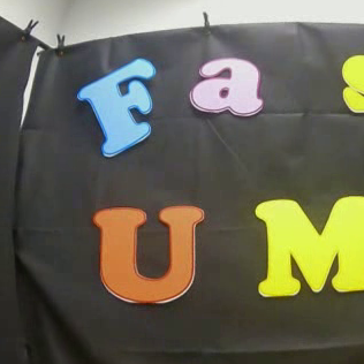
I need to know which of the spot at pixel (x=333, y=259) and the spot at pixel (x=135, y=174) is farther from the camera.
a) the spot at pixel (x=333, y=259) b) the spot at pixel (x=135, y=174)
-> b) the spot at pixel (x=135, y=174)
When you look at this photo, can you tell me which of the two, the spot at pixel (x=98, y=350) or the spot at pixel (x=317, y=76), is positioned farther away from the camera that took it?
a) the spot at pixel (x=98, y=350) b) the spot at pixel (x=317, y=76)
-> b) the spot at pixel (x=317, y=76)
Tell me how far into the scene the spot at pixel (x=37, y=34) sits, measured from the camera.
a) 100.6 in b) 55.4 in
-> b) 55.4 in
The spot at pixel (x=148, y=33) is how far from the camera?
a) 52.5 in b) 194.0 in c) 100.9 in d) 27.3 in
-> a) 52.5 in
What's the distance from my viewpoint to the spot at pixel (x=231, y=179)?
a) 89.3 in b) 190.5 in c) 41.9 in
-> c) 41.9 in
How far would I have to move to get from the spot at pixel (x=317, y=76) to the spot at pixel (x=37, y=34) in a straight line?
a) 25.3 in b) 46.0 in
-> b) 46.0 in
